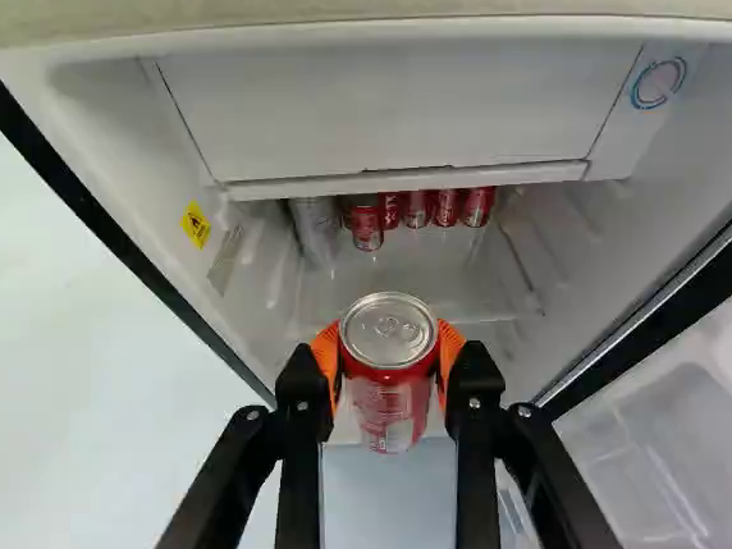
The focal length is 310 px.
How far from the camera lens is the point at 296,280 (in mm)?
511

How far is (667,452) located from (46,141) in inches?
17.68

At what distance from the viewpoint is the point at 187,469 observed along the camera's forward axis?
72.4 cm

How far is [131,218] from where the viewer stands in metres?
0.196

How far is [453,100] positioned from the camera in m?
0.215

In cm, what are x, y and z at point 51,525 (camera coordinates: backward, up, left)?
(-66.9, -54.8, 68.6)

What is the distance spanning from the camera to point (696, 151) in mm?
210

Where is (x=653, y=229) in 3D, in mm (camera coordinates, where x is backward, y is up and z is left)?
(-254, 40, -258)

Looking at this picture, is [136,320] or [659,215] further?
[136,320]

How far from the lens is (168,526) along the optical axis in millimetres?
88

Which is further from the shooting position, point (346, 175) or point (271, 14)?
point (346, 175)

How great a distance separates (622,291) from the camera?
0.293 m

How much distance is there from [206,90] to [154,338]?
3.228ft

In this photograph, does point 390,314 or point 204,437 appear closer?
point 390,314

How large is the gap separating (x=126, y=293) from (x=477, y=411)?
130.3 cm

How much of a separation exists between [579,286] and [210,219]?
40.8 centimetres

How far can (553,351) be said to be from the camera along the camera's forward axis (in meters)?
0.418
